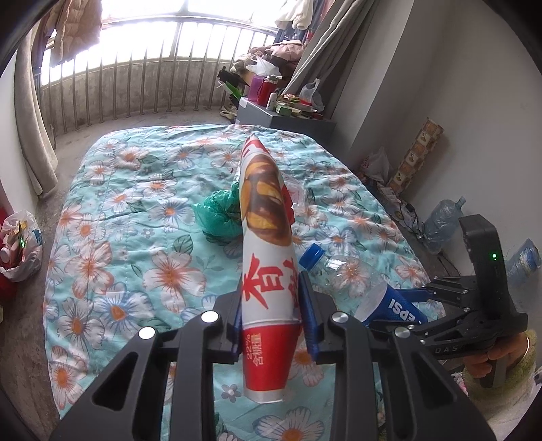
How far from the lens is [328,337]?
6.9 centimetres

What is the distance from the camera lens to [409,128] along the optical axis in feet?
4.534

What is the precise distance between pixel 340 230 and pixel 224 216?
0.191 meters

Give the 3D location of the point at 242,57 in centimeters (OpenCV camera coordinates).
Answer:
(-24.1, -141.0, 128.6)

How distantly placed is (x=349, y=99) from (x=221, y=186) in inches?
56.49

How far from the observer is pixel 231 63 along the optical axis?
1671 millimetres

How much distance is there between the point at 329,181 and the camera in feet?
1.328

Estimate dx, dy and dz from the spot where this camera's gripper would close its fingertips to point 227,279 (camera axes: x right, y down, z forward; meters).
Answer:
(-0.048, 0.021, 0.089)

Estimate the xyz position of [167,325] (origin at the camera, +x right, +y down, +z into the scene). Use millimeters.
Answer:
(-100, 94, 167)

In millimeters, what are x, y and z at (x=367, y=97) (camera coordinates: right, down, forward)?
(664, -901, 1114)

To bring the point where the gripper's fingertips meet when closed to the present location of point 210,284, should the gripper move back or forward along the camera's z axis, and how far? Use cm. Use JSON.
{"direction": "forward", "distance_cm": 7.9}

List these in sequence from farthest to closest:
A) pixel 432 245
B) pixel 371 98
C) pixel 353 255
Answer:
pixel 432 245 → pixel 371 98 → pixel 353 255

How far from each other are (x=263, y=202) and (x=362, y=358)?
8.3 cm

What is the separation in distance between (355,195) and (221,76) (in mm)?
1705

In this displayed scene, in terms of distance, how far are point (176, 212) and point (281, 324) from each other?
0.236 m

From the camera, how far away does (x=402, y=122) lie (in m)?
1.410

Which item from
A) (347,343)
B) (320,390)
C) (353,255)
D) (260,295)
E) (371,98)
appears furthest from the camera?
(371,98)

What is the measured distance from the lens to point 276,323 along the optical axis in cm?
7.9

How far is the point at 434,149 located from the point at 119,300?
2.013 m

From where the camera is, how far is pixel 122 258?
19.4cm

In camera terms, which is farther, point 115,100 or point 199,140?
point 115,100

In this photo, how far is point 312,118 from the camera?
1150 mm

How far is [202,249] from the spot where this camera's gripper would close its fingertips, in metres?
0.133

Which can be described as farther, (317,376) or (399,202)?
(399,202)

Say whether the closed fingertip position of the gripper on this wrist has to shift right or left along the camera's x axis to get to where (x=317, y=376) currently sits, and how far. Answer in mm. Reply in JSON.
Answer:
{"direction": "right", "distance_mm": 47}

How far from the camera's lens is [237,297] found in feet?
0.302

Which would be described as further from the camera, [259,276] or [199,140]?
[199,140]
